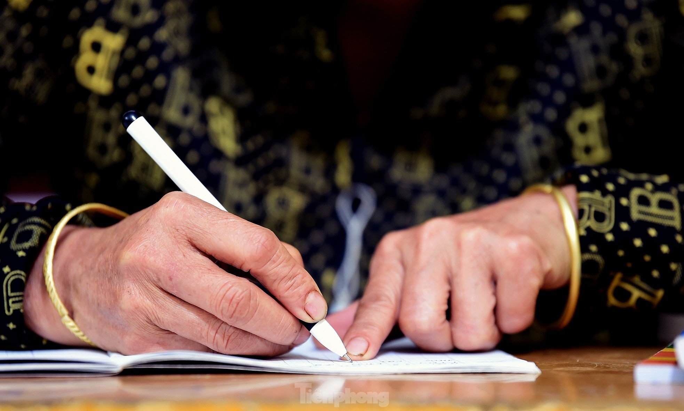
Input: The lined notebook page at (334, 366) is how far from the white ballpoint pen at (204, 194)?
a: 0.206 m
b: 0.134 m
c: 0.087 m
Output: c
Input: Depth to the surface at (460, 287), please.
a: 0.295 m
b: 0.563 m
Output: a
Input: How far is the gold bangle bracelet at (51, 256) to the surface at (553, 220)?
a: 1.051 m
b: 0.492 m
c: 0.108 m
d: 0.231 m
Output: d
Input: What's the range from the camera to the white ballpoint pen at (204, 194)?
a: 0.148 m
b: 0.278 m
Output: b
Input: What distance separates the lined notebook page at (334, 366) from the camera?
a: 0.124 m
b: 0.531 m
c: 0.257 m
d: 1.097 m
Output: c
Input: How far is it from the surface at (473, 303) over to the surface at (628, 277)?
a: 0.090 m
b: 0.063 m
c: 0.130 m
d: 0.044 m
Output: a
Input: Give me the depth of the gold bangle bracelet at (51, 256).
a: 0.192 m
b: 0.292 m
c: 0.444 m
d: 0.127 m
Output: b
